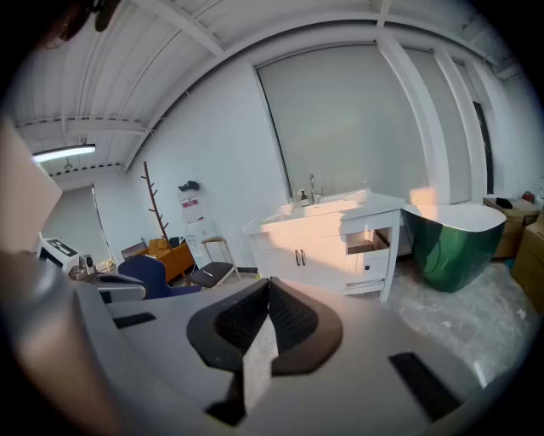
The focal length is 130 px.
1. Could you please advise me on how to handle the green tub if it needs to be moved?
Please lift it with a helper, supporting it from underneath rather than dragging it across the floor.
2. I need to know which is nearer the camera, the spot at x=315, y=203 or the spot at x=154, y=235.
the spot at x=315, y=203
3. Give me the range from the camera to the spot at x=349, y=118.
about 37.7 inches
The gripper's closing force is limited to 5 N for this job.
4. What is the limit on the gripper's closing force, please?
5 N.
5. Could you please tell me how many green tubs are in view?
One green tub.
6. The spot at x=285, y=178 closer than 97 inches to the lens? (Y/N)
Y
7. What's the distance to the vanity seen at x=324, y=243 from the camera position?
about 29.3 inches
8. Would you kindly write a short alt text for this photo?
A fisheye view over a gripper shows a white-walled room with a sink cabinet, a green tub, chairs and a coat stand.
